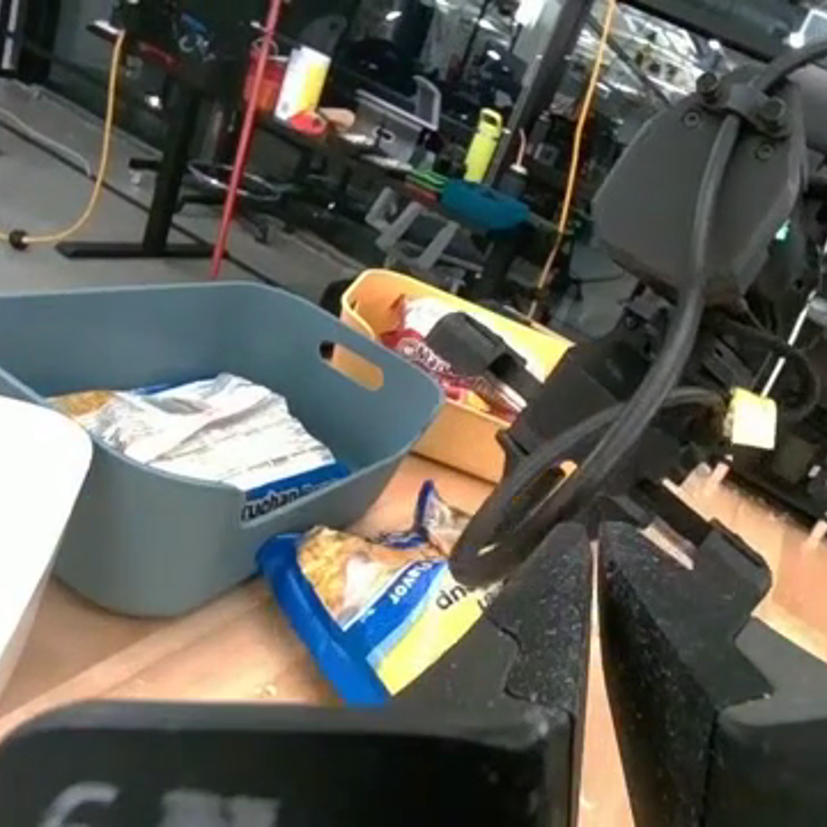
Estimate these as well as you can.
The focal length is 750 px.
Along the tool's pointing axis, how far past the tip is the silvery-blue packet at <210, 430> in meters?
0.241 m
Identify whether the silvery-blue packet at <210, 430> is left or right of the gripper in the image.
left
